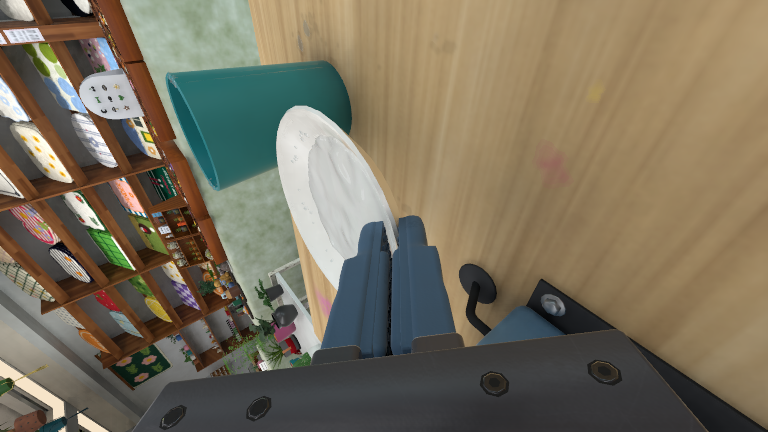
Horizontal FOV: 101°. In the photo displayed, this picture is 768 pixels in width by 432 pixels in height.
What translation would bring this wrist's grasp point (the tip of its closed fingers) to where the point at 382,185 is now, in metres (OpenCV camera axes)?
(-0.007, -0.027, -0.011)

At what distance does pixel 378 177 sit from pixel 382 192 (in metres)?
0.011

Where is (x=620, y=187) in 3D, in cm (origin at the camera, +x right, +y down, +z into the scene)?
(11.2, -1.3, 15.1)

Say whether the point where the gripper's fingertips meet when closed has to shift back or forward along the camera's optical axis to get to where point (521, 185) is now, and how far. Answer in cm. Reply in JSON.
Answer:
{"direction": "forward", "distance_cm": 3.9}

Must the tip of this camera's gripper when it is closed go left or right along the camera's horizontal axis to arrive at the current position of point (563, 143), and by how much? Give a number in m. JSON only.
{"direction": "right", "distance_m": 0.086}

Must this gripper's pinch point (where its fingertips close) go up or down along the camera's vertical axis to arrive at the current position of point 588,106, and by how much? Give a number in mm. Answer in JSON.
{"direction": "up", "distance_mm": 64}

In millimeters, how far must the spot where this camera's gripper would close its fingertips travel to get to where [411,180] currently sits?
129

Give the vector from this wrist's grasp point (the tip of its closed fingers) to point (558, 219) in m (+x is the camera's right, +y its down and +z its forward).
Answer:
(0.093, -0.012, 0.029)

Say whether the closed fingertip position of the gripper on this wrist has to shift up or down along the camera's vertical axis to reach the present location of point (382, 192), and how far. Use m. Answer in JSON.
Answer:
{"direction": "up", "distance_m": 0.023}

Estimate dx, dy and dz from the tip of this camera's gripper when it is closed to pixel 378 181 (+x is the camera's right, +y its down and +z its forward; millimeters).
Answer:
(-8, -28, -16)

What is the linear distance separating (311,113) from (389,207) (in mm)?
64

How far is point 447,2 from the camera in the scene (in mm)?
183

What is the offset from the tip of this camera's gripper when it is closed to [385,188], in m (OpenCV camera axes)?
(-0.005, -0.026, -0.008)

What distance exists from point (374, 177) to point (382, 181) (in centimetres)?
1.3

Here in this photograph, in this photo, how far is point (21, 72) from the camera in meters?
2.748

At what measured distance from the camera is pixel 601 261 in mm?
172

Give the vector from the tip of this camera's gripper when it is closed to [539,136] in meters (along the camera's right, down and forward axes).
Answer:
(0.077, -0.056, 0.019)

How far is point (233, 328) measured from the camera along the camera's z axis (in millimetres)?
5667

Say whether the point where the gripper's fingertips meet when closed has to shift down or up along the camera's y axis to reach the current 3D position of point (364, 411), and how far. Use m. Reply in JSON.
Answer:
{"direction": "down", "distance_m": 0.020}

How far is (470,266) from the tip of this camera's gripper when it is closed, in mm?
120
